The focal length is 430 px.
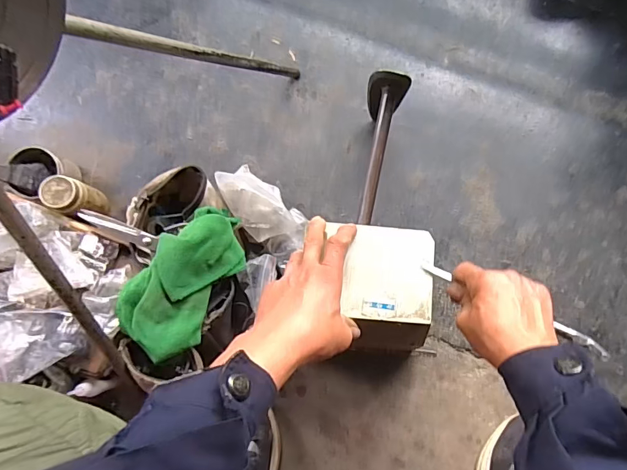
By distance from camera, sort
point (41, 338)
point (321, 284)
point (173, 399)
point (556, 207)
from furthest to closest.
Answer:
point (556, 207), point (41, 338), point (321, 284), point (173, 399)

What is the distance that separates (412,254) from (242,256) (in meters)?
0.241

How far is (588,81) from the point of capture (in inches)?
27.52

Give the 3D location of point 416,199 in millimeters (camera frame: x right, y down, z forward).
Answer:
(165, -55, 674)

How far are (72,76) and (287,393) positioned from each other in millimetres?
590

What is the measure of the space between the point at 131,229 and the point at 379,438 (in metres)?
0.451

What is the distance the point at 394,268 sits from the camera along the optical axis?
0.468 meters

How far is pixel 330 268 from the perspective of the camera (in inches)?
16.93

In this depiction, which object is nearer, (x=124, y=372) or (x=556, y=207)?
(x=124, y=372)

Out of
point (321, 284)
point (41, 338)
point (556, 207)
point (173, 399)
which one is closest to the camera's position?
point (173, 399)

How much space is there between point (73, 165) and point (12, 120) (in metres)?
0.119

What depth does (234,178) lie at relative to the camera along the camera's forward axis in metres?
0.601

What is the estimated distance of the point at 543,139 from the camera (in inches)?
26.83

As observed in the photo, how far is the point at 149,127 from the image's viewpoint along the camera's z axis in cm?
70.3

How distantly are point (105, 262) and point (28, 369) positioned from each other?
14.8 centimetres

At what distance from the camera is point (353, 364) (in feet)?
2.087

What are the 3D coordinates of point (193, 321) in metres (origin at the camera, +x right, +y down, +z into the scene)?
(-0.150, 0.111, 0.567)

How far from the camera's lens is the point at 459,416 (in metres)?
0.620

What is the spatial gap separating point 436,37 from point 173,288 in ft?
1.871

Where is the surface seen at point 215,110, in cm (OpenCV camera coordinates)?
(-14.9, -19.2, 70.5)

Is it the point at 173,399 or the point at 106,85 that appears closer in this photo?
the point at 173,399

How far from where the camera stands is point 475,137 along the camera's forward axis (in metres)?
0.683

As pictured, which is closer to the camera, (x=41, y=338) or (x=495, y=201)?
(x=41, y=338)
